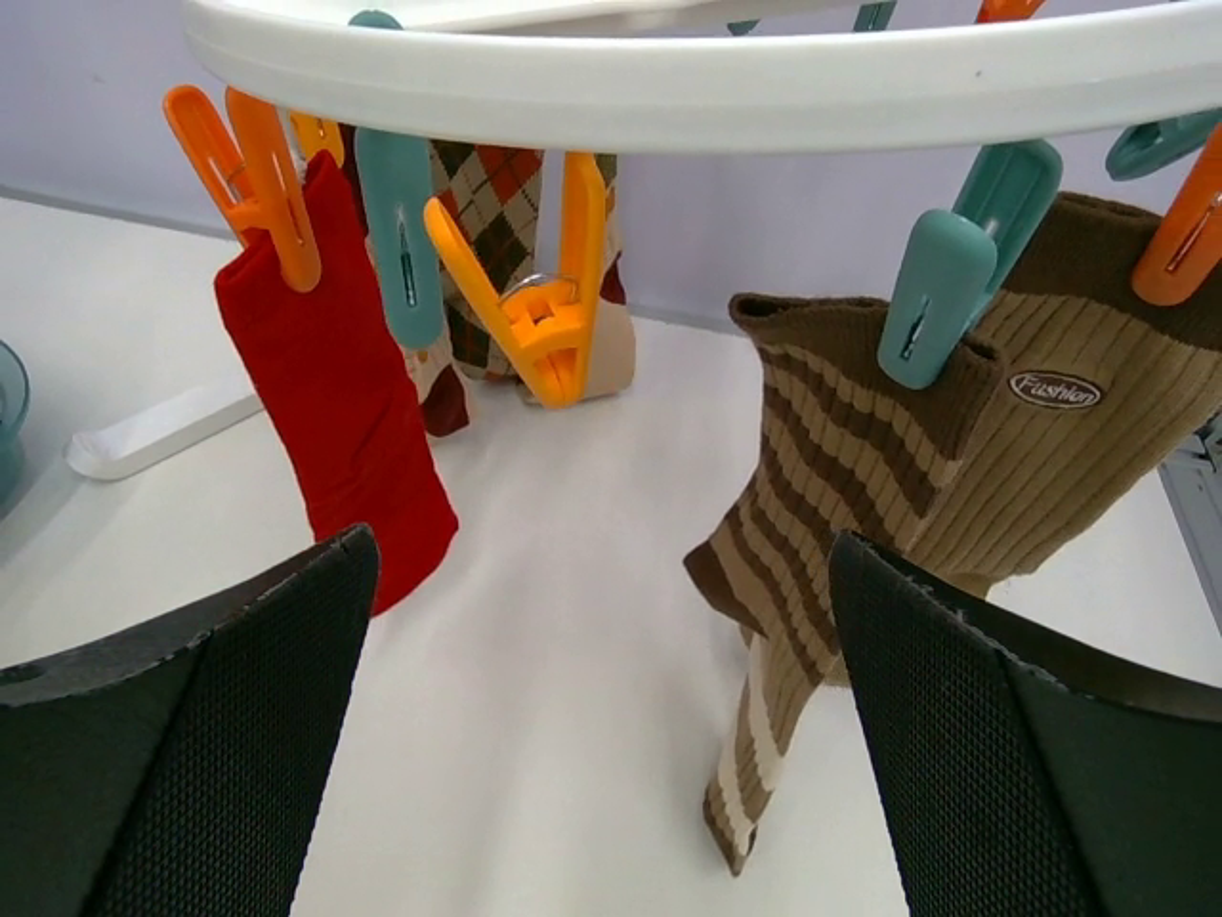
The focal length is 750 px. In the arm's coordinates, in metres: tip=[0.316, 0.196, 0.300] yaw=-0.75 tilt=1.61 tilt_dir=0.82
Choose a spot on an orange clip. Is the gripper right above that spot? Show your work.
Orange clip: at (1180, 256)
Spot straight below the gripper: (571, 886)
Error right in the picture ≈ 0.135 m
Error up in the picture ≈ 0.065 m
Picture right, in the arm's axes = (cos(yaw), sin(yaw)) = (cos(-0.75), sin(-0.75)) = (0.732, -0.682)
Picture up, in the arm's axes = (-sin(yaw), cos(yaw)) = (0.682, 0.732)
Move = error right · picture right + error up · picture up = 0.135 · (0.732, -0.682) + 0.065 · (0.682, 0.732) = (0.143, -0.044) m
Target = tip + move = (0.316, 0.196) + (0.143, -0.044) = (0.459, 0.152) m
Length of the move = √(0.143² + (-0.044)²) = 0.150 m
Lined up (within 0.02 m)? 0.150 ≥ 0.02, so no
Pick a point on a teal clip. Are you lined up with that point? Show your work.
Teal clip: at (392, 161)
Spot straight below the gripper: (571, 886)
Error right in the picture ≈ -0.043 m
Error up in the picture ≈ 0.049 m
Picture right, in the arm's axes = (cos(yaw), sin(yaw)) = (cos(-0.75), sin(-0.75)) = (0.732, -0.682)
Picture up, in the arm's axes = (-sin(yaw), cos(yaw)) = (0.682, 0.732)
Move = error right · picture right + error up · picture up = -0.043 · (0.732, -0.682) + 0.049 · (0.682, 0.732) = (0.002, 0.065) m
Target = tip + move = (0.316, 0.196) + (0.002, 0.065) = (0.318, 0.261) m
Length of the move = √(0.002² + 0.065²) = 0.065 m
Lined up (within 0.02 m)? 0.065 ≥ 0.02, so no
